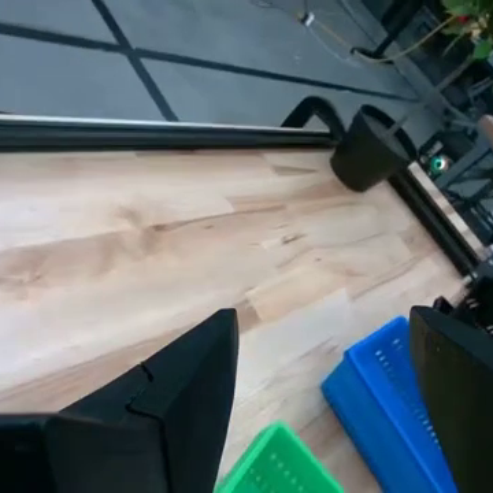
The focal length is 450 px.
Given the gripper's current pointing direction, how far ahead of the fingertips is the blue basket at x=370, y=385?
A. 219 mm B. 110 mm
A. 219 mm
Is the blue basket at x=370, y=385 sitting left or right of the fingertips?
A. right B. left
A. right
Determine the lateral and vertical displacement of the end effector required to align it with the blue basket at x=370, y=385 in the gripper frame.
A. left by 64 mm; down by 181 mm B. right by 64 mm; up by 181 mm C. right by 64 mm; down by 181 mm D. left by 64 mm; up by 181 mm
C. right by 64 mm; down by 181 mm
